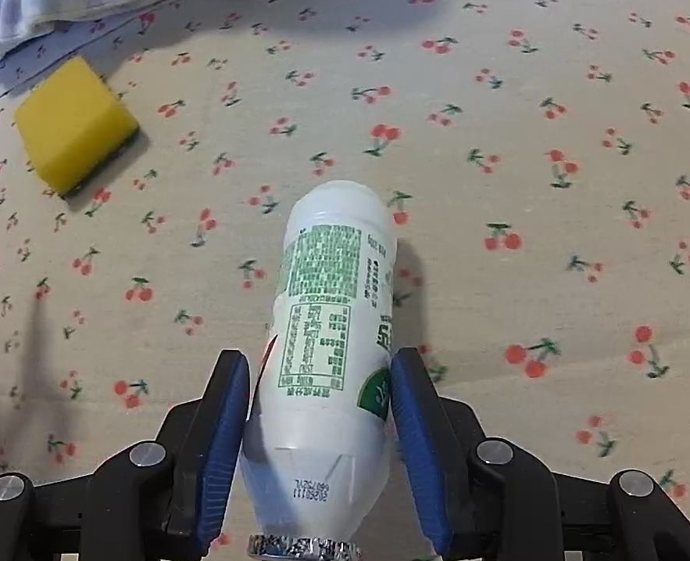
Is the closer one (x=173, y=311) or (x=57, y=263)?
(x=173, y=311)

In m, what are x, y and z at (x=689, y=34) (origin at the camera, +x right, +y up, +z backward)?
(0.187, 0.125, -0.184)

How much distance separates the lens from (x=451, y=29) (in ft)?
0.718

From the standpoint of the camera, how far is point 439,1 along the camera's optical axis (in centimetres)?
23.0

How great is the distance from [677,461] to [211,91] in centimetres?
27.1

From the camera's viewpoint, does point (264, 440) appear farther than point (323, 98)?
No

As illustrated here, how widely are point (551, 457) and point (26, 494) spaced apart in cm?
13.9

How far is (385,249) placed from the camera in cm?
13.0

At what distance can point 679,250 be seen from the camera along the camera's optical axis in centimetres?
14.8

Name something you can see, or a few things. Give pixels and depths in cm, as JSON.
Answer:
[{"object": "glossy white plastic bottle", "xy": [330, 356], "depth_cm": 10.8}, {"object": "bed", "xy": [592, 176], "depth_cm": 16.8}]

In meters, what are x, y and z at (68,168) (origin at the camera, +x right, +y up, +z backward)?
(-0.145, 0.056, -0.218)

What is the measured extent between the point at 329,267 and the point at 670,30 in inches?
8.99

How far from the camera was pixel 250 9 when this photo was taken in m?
0.266

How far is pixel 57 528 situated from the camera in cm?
6.2

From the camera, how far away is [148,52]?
27.9cm

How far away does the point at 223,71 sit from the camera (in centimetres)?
24.6

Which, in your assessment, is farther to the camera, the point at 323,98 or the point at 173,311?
the point at 323,98

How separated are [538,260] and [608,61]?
0.378 feet
